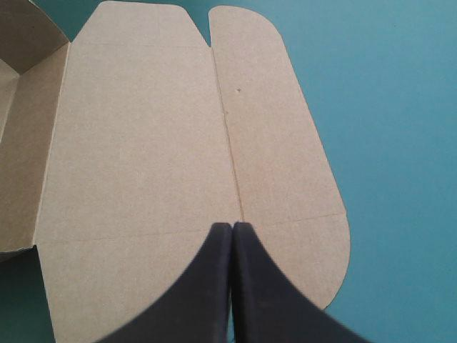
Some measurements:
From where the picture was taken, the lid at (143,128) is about 39.3 centimetres away.
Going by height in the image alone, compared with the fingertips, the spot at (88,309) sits lower.
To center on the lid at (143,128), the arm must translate left.
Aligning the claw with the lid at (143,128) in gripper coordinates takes 9.5 centimetres to the left and 3.9 centimetres down.
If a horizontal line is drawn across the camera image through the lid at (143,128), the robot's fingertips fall below it.
